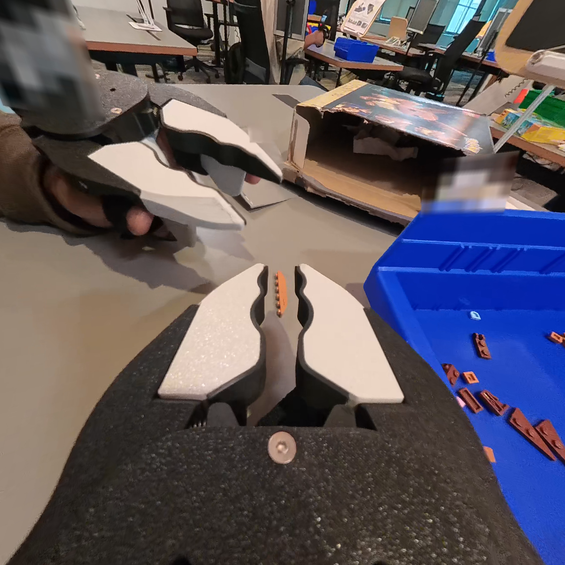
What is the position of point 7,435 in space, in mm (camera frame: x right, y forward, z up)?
(-153, 132, -85)

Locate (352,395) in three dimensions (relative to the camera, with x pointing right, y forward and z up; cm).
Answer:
(1.9, 6.4, -3.1)

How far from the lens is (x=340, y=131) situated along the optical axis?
49.9cm

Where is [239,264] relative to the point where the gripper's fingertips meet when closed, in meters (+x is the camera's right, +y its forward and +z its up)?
(-0.042, 0.090, 0.009)

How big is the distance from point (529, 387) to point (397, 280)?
13.9 cm

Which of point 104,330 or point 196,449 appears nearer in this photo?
point 196,449

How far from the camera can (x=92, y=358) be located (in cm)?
16.3

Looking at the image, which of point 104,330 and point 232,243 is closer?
point 104,330

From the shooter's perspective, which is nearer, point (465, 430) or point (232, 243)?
point (465, 430)

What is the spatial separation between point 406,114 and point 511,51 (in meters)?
0.141

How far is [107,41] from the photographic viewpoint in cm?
119.5

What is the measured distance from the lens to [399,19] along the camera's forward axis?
3488 millimetres

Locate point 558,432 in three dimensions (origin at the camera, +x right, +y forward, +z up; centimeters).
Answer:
(19.5, 16.8, -10.6)

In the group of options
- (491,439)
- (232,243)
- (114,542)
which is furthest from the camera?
(232,243)

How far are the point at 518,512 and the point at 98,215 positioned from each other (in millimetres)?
340

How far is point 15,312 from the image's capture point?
17.6 centimetres

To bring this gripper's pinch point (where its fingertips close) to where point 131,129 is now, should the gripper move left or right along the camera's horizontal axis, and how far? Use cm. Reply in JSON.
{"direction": "left", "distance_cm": 9.8}

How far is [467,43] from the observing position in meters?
2.722

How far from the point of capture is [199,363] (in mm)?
71

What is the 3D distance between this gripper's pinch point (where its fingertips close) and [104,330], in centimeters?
14.3

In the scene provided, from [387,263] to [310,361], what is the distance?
0.133 m

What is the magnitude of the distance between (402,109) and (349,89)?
110 millimetres

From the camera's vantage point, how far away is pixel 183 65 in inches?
58.16

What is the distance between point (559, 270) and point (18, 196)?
0.462 m

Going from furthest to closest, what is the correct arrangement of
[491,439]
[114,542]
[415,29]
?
[415,29] → [491,439] → [114,542]

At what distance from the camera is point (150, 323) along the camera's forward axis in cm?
18.4

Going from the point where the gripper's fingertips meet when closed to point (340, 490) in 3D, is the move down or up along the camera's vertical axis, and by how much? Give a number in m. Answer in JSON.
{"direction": "down", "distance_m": 0.047}
